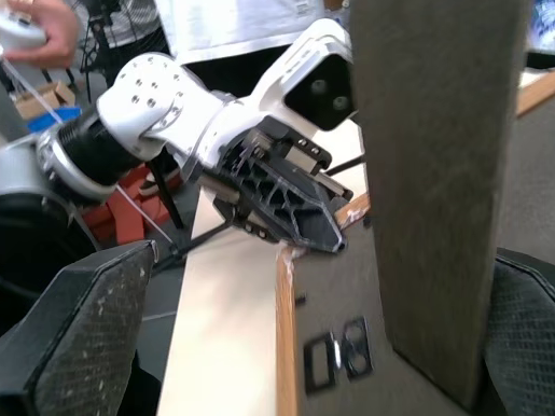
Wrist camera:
Q: At what distance from the camera does pixel (114, 112) appear?
A: Pixel (114, 112) sits about 0.276m away.
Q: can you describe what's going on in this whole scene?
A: a white and black robot arm with a dark gripper reaches over a work table with a grey top and wood-coloured edging. a tall grey panel stands in the foreground between two dark textured gripper fingers, and some small black parts lie on the table. behind it there's a cluttered floor with red and blue items, and someone's hand shows at the top left.
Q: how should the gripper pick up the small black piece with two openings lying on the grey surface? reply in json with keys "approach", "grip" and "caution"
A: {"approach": "come down from above, keeping clear of the tall grey panel", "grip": "pinch it gently by its outer edges", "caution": "it looks thin and flat, so don't press hard into the surface"}
Q: Can you see whether pixel (282, 97) or pixel (501, 69) is farther from the camera?
A: Pixel (282, 97) is deeper.
Q: Report the depth value at the point at pixel (439, 157).
A: Maybe 0.073m.
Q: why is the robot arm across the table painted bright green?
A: it's not green, it's white and black.
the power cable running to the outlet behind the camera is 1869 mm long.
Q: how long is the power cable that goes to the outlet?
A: the power cable is 1869 mm long.
Q: How far away from the viewer does pixel (323, 102) sit?
A: About 0.221m.
